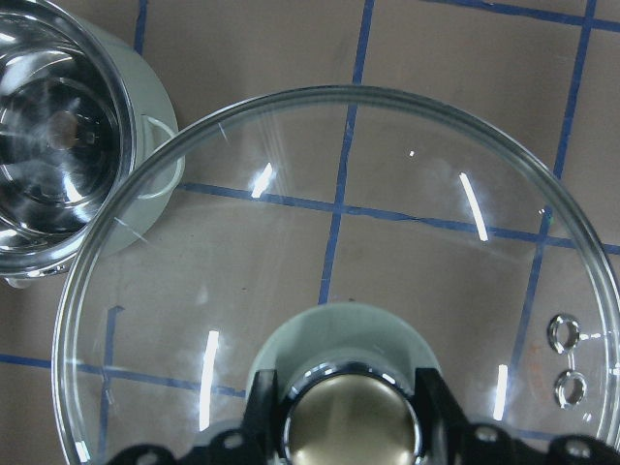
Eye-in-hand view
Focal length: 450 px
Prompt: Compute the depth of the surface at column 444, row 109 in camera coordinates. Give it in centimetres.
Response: Around 19.0cm.

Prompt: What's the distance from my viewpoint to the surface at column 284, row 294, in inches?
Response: Around 20.5in.

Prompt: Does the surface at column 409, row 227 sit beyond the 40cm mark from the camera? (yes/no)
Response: Yes.

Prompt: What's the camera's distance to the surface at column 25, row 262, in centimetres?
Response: Around 39.6cm.

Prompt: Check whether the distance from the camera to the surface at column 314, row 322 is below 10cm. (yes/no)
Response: No.

